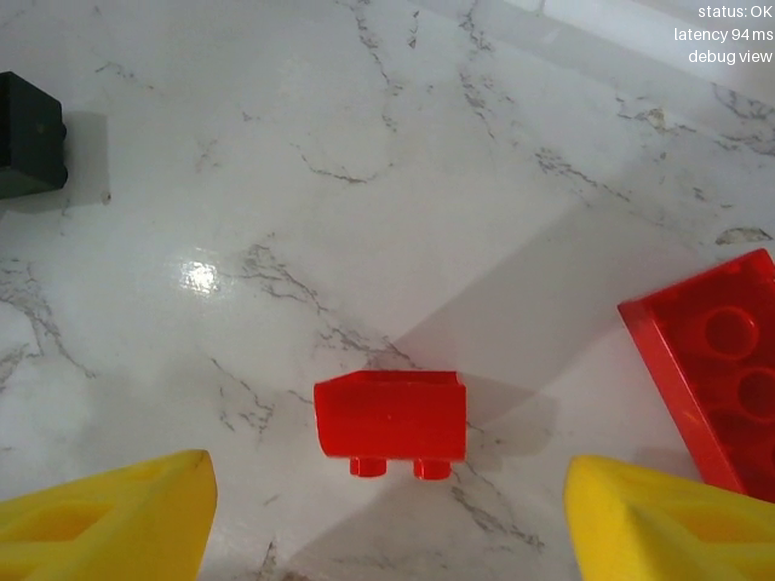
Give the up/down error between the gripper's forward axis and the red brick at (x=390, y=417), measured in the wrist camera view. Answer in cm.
up by 0.7 cm
